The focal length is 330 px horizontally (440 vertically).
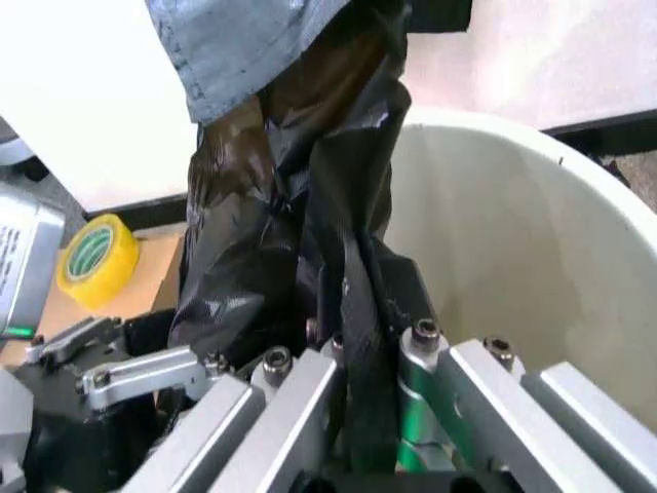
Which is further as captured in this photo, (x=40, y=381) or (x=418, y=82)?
(x=418, y=82)

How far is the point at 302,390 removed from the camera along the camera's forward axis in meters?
0.076

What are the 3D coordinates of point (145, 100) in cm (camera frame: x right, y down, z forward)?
(-27.6, -17.3, 51.3)

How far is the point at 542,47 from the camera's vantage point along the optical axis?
394mm

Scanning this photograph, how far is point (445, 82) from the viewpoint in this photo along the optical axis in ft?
1.440

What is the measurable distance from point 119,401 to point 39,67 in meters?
0.562

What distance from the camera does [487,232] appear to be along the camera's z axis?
23.6 cm

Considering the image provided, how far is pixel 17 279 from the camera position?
13.1cm

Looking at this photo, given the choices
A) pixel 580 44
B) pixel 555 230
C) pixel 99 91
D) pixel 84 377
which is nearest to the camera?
pixel 84 377

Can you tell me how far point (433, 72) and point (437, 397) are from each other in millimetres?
417

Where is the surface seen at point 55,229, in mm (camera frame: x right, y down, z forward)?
(-112, -6, 139)

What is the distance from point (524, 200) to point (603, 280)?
53 mm

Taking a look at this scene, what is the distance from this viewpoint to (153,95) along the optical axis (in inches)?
19.85

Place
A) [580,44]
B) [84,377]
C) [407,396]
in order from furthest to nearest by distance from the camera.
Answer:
1. [580,44]
2. [84,377]
3. [407,396]

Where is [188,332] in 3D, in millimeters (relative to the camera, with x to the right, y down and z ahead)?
(-68, 32, 169)

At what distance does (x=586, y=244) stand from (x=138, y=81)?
0.557 m

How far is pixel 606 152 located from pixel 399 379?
549mm

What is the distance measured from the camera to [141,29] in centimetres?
44.4

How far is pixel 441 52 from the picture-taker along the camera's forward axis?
418 millimetres

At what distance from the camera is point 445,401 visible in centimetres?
8.4

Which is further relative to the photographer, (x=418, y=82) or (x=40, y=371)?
(x=418, y=82)

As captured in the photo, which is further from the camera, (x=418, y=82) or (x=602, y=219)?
(x=418, y=82)

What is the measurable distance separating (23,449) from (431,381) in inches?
5.72
